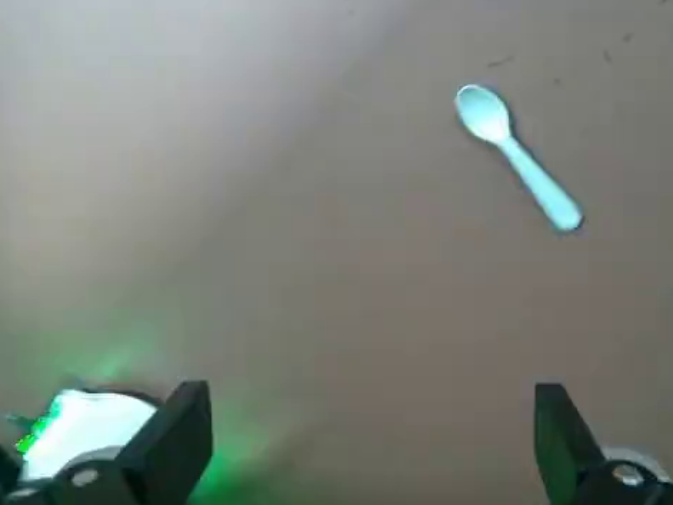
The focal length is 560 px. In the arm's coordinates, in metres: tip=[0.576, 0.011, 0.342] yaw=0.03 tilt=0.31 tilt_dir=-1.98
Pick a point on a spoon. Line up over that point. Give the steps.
Spoon: at (483, 113)
Where the gripper would land: (452, 106)
Error right in the picture ~ 0.026 m
Error up in the picture ~ -0.005 m
Picture right, in the arm's axes = (cos(yaw), sin(yaw)) = (cos(0.03), sin(0.03)) = (1.000, 0.030)
Picture up, in the arm's axes = (-sin(yaw), cos(yaw)) = (-0.030, 1.000)
Move = error right * picture right + error up * picture up = 0.026 * (1.000, 0.030) + (-0.005) * (-0.030, 1.000) = (0.026, -0.004) m
Target = tip + move = (0.576, 0.011) + (0.026, -0.004) = (0.602, 0.007) m
Distance to move = sqrt(0.026**2 + (-0.004)**2) = 0.026 m
Lined up before the move (within 0.02 m)? 0.026 >= 0.02, so no
